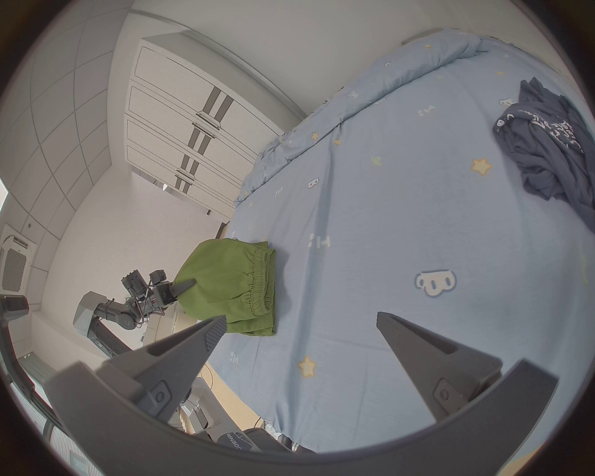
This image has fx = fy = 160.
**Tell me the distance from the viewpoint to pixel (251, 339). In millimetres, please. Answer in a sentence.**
Pixel (251, 339) sits 362 millimetres from the camera.

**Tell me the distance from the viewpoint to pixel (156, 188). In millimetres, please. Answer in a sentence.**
Pixel (156, 188) sits 2685 millimetres from the camera.

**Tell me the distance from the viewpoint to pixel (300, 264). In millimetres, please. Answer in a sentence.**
Pixel (300, 264) sits 361 millimetres from the camera.

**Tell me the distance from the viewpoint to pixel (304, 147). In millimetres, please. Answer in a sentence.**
Pixel (304, 147) sits 668 millimetres from the camera.

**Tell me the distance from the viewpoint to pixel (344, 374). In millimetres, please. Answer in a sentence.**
Pixel (344, 374) sits 183 millimetres from the camera.

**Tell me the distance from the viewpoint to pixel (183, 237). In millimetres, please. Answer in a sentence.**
Pixel (183, 237) sits 2960 millimetres from the camera.

